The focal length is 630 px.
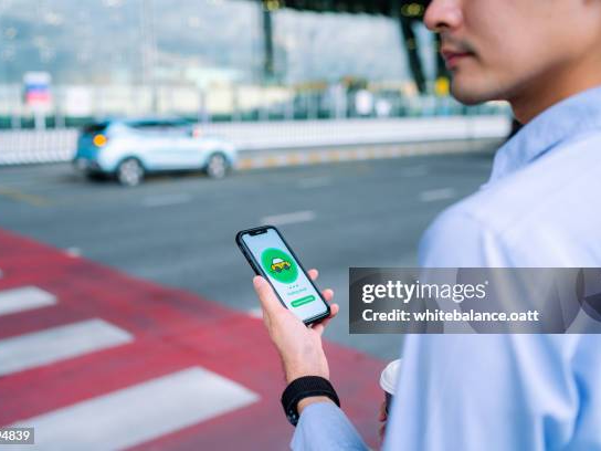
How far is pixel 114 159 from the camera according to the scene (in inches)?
571

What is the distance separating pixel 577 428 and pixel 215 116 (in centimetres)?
2943

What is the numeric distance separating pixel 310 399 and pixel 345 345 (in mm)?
3882

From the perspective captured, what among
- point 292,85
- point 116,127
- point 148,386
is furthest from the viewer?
point 292,85

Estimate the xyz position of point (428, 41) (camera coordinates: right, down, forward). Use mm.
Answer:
(8423, -12149, 42107)

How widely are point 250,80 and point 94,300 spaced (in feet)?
89.1

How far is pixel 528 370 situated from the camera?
2.32 feet

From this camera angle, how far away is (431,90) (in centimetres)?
4208

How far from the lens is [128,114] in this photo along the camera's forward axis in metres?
26.8

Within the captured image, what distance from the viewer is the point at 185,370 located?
4.44 meters

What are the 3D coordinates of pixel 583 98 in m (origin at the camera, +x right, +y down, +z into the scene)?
(0.37, -0.17, 0.84)

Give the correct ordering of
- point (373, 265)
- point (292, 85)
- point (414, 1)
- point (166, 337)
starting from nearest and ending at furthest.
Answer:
point (166, 337), point (373, 265), point (292, 85), point (414, 1)

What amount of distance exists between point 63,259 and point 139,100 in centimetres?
2088

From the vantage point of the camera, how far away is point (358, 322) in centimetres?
146

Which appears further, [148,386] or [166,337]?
[166,337]

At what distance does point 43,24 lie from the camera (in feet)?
80.4

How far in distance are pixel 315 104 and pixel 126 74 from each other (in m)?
10.4

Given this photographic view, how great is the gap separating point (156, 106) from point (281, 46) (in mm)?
9343

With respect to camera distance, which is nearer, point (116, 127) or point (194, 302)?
point (194, 302)

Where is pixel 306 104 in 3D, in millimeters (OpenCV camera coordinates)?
(314, -6293, 33043)

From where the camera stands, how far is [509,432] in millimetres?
724

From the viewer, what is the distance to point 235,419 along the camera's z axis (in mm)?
3782

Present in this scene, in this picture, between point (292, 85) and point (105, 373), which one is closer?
point (105, 373)
